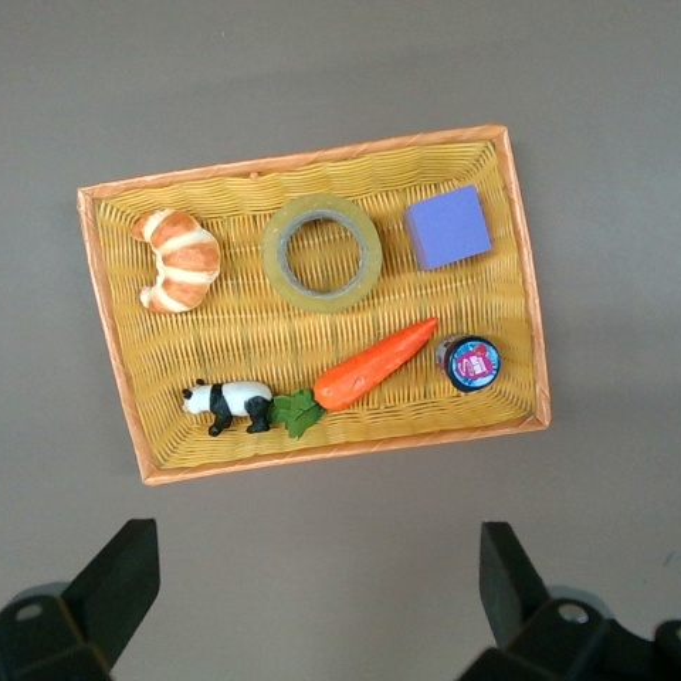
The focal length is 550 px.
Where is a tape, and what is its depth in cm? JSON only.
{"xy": [315, 206], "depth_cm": 50.6}
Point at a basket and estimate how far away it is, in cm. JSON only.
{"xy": [246, 334], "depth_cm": 57.1}
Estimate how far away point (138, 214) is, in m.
0.537
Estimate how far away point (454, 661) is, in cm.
60.6
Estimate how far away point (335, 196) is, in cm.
50.7
